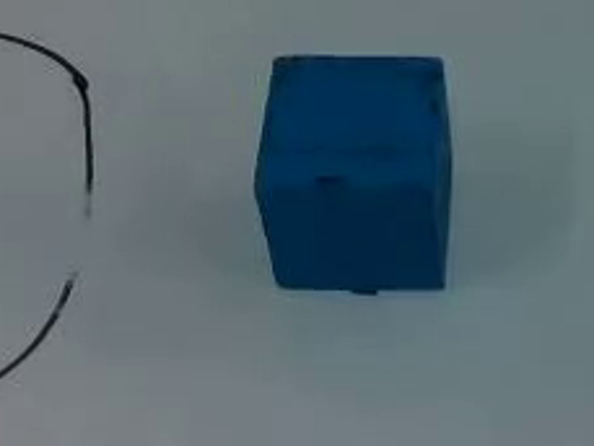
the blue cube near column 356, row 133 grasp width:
2.1 in
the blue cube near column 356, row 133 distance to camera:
17.0 in
